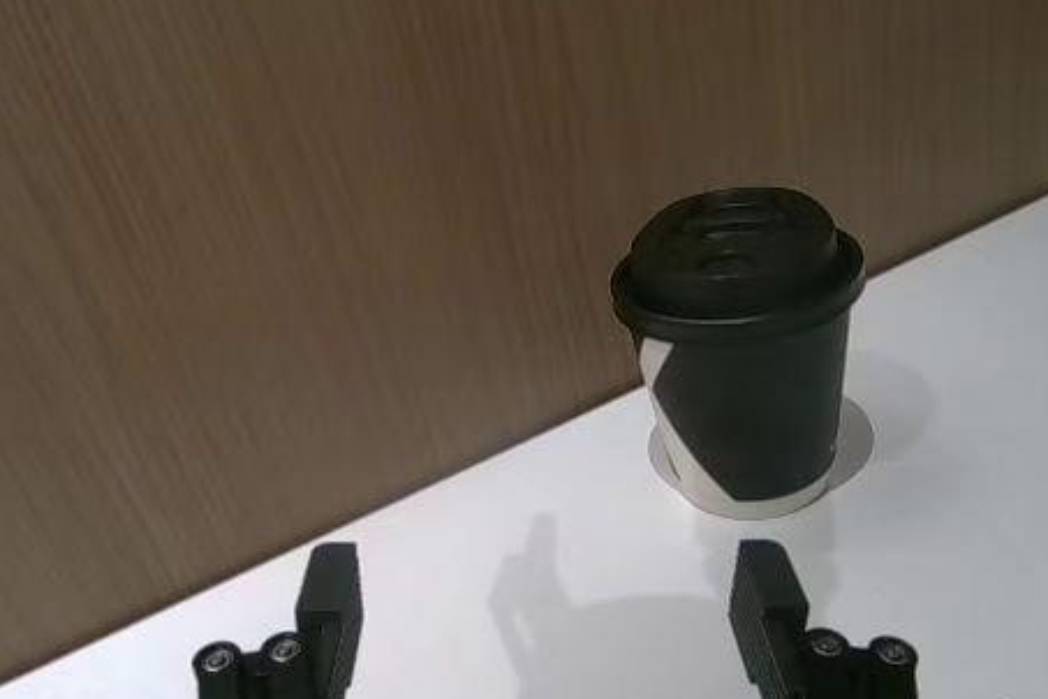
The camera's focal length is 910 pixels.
Depth to the cup, please. (in inches) Roughly is fine.
~12 in
Let me know the length of the cup. (in inches) Roughly is fine.
~5 in
What's the minimum gripper opening that fits around the cup in inches? Roughly is fine.
~3 in
